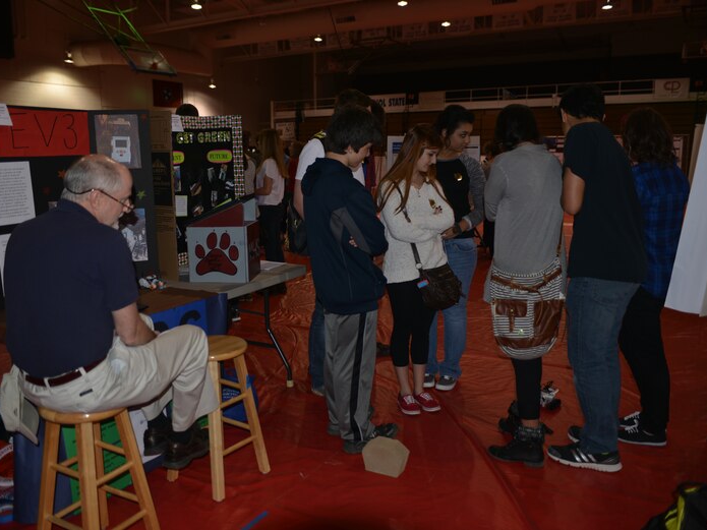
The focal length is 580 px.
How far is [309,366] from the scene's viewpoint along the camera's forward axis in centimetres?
315

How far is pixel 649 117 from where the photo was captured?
230 cm

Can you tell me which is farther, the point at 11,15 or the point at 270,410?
the point at 11,15

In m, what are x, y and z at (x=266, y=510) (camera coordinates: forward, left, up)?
(2.04, 0.31, -0.87)

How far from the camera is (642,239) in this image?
2090 millimetres

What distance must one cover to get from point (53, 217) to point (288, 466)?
1.34 m

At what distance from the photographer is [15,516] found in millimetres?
1954

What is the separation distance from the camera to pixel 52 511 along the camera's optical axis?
1.79 metres

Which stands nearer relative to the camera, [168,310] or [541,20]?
[168,310]

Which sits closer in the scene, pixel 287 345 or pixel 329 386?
pixel 329 386

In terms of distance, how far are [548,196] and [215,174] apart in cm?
173

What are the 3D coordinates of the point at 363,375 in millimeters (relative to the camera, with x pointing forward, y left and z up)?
(2354, -41, -451)

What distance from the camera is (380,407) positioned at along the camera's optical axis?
2925 mm

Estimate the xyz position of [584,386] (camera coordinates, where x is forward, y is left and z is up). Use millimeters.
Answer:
(2202, -869, -456)

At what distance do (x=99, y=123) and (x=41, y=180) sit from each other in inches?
15.1

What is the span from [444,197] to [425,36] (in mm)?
11209

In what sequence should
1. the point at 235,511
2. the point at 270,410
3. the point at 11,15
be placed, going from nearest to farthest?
the point at 235,511 → the point at 270,410 → the point at 11,15

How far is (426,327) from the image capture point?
2653 mm

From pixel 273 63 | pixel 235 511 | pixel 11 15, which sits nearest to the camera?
pixel 235 511

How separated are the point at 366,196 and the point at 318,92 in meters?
17.7

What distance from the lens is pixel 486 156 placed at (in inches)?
298

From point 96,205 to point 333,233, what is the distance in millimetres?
835

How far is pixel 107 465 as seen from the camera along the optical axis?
2134 mm
